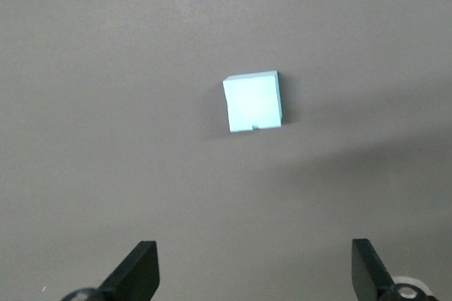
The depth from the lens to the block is 37 cm.
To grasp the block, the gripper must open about 6 cm.
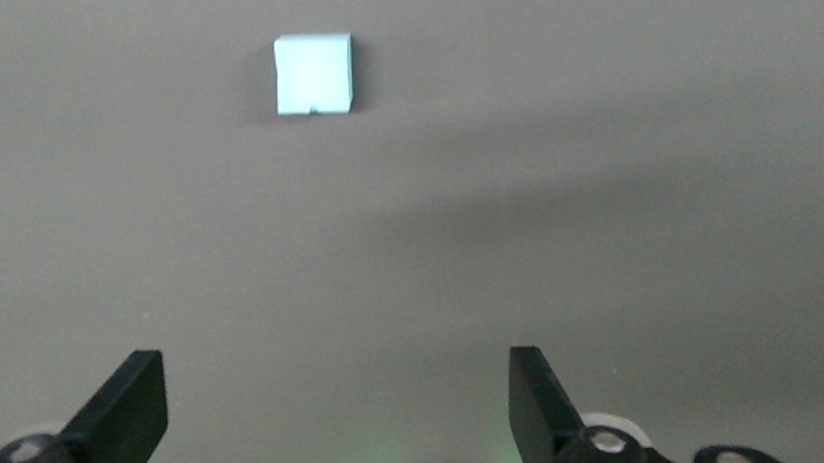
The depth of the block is 48 cm.
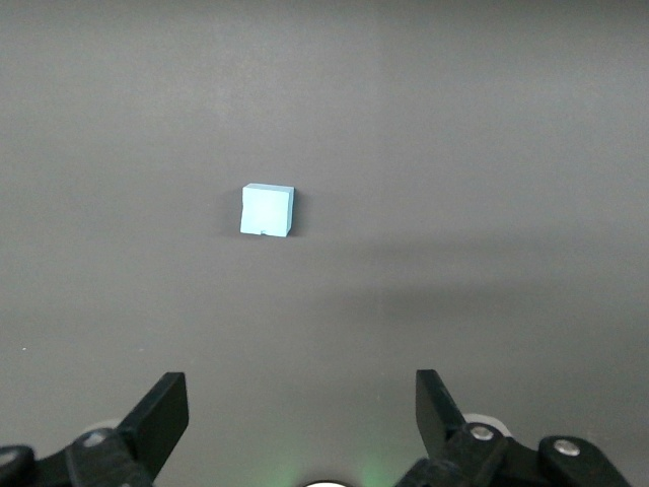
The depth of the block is 51 cm.
